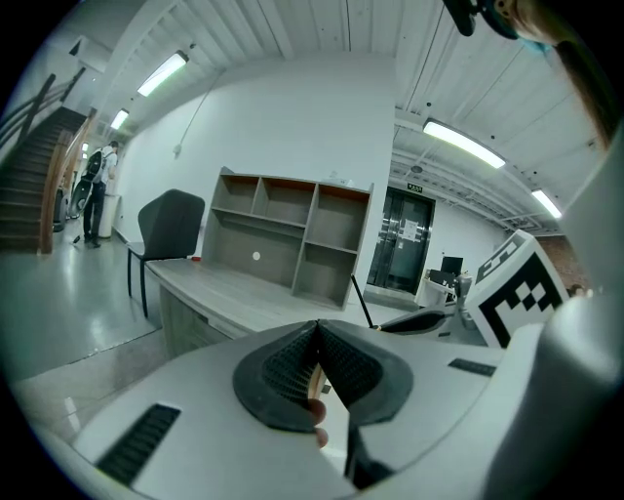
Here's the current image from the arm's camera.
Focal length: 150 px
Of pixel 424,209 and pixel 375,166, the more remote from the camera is pixel 424,209.
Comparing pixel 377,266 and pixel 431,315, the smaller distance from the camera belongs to pixel 431,315.
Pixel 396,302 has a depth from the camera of 2.79 m.
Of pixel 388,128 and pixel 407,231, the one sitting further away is pixel 407,231.
